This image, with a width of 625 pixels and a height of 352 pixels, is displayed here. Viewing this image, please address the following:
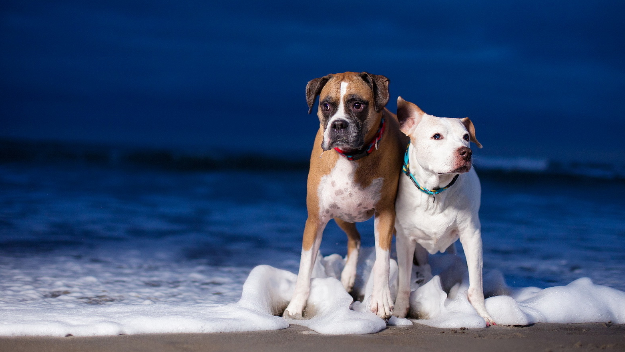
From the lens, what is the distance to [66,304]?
4417mm

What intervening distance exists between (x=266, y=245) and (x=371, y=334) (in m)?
4.46

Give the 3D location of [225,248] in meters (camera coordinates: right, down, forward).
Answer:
(-1.20, 1.01, 7.43)

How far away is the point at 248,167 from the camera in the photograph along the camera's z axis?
71.3 ft

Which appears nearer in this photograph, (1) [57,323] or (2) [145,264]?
(1) [57,323]

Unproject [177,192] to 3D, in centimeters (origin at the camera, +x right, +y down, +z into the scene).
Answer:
(-356, 43, 1432)

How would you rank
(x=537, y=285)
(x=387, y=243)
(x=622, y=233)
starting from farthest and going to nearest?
(x=622, y=233), (x=537, y=285), (x=387, y=243)

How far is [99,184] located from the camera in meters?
14.9

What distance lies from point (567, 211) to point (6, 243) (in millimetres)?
11156

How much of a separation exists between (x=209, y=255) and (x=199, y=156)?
16.5m

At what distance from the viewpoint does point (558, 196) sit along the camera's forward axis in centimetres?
1561

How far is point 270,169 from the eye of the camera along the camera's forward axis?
21.7 m

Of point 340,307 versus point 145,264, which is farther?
point 145,264

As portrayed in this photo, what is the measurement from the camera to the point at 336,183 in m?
3.94

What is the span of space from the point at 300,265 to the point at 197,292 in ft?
4.61

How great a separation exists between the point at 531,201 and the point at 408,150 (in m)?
11.5

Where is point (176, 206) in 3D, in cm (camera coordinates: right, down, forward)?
(-299, 67, 1187)

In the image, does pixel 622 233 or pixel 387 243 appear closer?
pixel 387 243

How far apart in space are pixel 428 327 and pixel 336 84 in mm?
1842

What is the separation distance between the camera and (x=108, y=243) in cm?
744

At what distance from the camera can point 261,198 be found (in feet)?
44.5

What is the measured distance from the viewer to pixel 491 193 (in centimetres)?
1612

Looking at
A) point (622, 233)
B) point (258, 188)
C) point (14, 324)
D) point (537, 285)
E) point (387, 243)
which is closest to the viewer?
point (14, 324)
